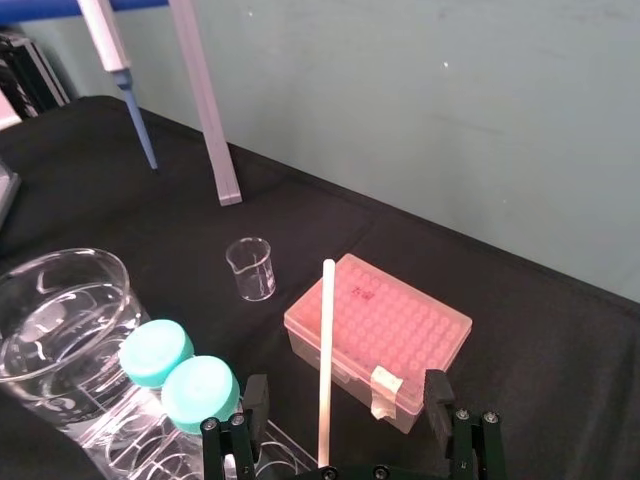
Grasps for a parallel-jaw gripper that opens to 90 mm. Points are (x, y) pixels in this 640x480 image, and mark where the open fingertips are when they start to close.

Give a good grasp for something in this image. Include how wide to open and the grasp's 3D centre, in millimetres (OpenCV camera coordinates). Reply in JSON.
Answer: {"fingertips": [[221, 282], [284, 265]], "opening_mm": 61, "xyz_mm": [-66, 26, 372]}

